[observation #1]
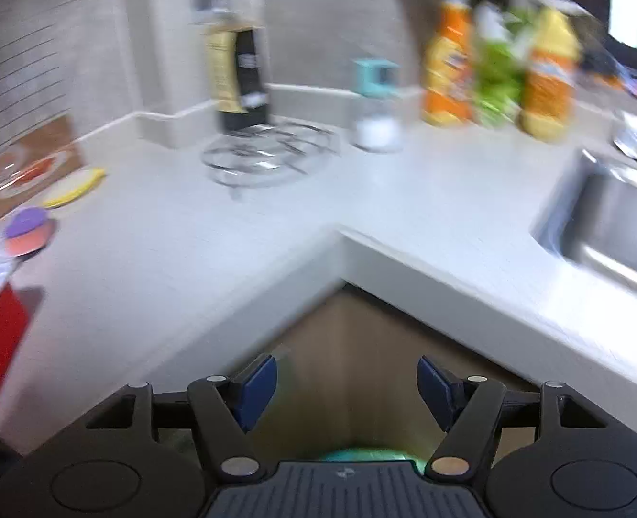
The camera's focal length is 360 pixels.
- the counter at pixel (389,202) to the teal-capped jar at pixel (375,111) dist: 0.147m
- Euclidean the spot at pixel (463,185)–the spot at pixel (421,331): 0.173m
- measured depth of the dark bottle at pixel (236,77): 0.481m
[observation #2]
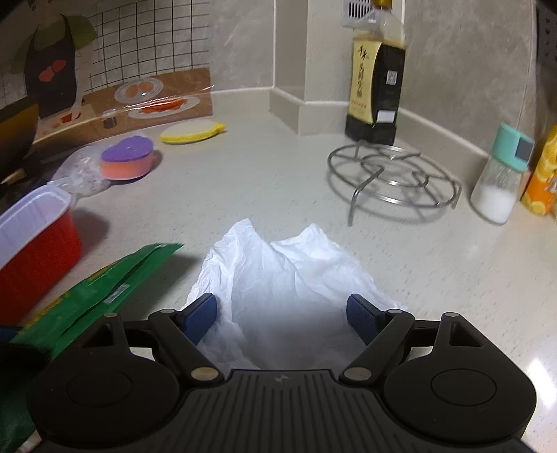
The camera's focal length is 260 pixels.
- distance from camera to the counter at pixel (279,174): 0.302m
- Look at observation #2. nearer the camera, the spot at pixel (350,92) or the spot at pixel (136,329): the spot at pixel (136,329)
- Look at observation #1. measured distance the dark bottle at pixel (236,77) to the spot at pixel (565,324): 0.517m
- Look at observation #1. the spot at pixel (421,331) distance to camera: 0.309m
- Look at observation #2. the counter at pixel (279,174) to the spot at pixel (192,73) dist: 0.378m
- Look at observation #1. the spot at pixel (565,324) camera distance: 0.204m
